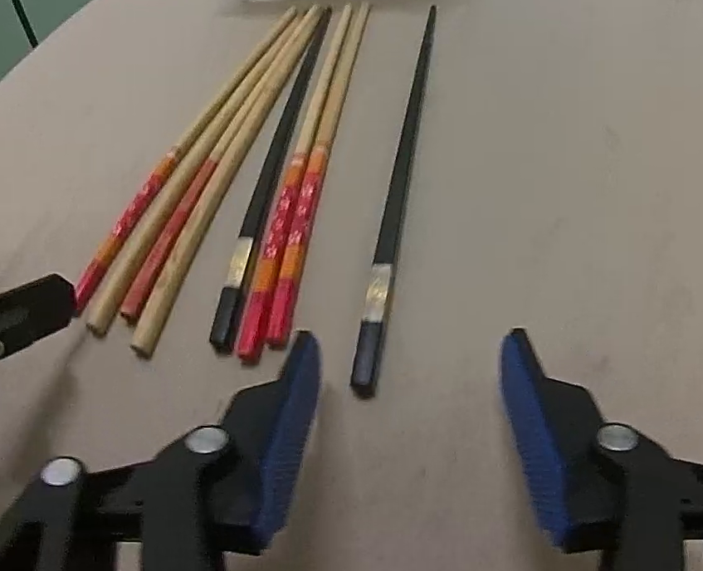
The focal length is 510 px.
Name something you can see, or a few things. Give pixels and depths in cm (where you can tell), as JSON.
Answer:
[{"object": "lone black lacquered chopstick", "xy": [401, 186], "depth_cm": 18.0}, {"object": "gold band", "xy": [240, 263]}]

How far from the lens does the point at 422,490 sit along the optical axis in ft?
0.388

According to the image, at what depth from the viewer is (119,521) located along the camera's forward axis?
0.070 m

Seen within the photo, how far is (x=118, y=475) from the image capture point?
0.257ft

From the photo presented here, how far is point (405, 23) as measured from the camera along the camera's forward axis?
0.263 metres

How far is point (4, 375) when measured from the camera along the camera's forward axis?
0.528ft

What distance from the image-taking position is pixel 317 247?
0.172 meters

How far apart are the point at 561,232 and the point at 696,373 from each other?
64 millimetres

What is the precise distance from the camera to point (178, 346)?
157 mm

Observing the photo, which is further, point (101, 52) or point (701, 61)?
point (101, 52)

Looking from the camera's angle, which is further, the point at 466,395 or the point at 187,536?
the point at 466,395

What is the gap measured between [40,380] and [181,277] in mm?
67

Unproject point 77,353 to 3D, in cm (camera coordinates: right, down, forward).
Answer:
(-9.7, 2.7, 16.2)

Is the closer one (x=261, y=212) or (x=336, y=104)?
(x=261, y=212)

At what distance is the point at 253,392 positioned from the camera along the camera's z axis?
3.95 inches

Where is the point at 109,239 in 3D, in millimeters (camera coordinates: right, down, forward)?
(-97, -15, 188)

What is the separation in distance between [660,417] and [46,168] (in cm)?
29.7

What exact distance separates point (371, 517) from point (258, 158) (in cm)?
14.8
